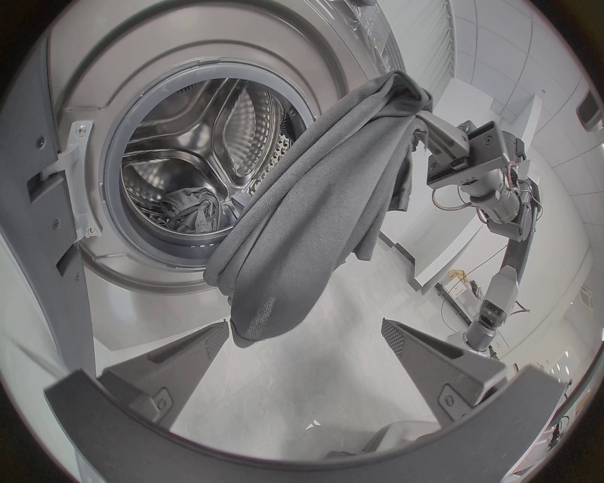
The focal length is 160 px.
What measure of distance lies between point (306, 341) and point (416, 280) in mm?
1577

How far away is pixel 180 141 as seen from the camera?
0.307 meters

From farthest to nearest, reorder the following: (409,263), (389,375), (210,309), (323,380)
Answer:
(409,263), (389,375), (323,380), (210,309)

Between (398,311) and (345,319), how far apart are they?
59.7cm

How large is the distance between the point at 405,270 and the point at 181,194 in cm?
233.1

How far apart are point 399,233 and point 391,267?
2.950ft

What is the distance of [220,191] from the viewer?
1.656 ft

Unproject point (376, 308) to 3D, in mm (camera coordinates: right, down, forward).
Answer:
(484, 442, 963)

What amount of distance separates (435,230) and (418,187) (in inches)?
27.01

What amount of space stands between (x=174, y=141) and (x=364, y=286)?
1.243m

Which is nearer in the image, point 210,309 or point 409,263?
point 210,309

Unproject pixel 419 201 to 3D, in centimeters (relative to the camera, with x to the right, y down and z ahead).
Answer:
(170.6, -57.7, 202.6)

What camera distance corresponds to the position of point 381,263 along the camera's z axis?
5.267ft

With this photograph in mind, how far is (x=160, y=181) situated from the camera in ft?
1.110

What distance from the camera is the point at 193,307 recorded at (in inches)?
12.83

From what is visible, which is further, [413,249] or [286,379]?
[413,249]

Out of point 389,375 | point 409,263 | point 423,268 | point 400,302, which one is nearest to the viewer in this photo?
point 389,375

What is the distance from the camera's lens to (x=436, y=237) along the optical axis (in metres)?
1.977

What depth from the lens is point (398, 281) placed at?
1.485 m

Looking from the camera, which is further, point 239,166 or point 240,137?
point 239,166

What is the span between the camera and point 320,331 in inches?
25.54

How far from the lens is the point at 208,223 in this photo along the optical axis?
367mm

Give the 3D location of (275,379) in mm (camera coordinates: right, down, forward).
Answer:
(-83, 436, 416)
